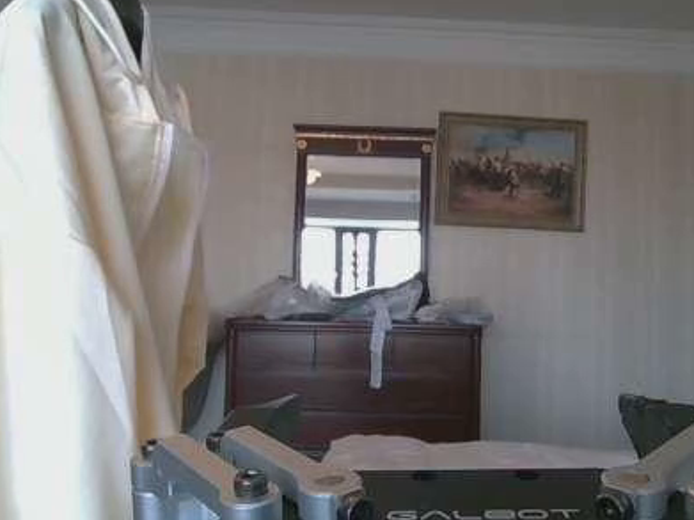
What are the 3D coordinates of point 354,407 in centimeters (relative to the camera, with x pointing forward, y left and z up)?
(322.3, -3.9, -67.1)

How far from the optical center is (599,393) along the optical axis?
11.848 feet

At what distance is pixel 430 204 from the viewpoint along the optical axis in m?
3.715

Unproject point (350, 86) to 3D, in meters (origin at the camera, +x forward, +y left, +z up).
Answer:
(3.809, -0.026, 0.948)

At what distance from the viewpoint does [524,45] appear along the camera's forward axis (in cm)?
376.6

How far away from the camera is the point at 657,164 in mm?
3678

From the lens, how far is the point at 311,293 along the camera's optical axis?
132.38 inches

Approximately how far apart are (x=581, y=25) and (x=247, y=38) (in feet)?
5.970

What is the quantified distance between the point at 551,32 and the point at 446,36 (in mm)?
582

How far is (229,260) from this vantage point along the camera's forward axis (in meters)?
3.774

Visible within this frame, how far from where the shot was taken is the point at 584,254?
12.037 feet

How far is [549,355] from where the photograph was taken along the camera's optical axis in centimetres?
364.3

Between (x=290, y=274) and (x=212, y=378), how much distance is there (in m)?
0.660

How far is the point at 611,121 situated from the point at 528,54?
0.593 m

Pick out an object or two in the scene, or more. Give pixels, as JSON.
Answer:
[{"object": "clothes", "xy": [57, 329]}]
